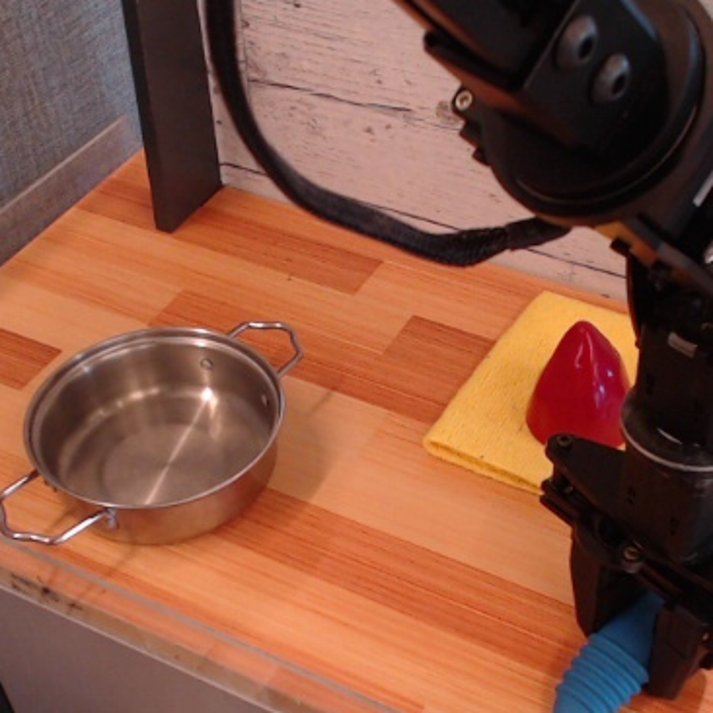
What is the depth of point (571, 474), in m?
0.39
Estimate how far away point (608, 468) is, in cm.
38.6
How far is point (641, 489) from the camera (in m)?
0.35
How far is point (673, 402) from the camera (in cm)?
32.3
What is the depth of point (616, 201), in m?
0.23
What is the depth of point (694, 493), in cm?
33.3
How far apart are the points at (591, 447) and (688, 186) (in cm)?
17.8
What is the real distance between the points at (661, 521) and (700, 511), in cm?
1.7
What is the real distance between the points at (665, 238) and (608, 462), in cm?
14.2
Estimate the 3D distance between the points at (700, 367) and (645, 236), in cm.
6.9
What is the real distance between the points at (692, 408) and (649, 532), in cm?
5.5
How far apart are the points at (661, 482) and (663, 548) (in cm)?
2.5
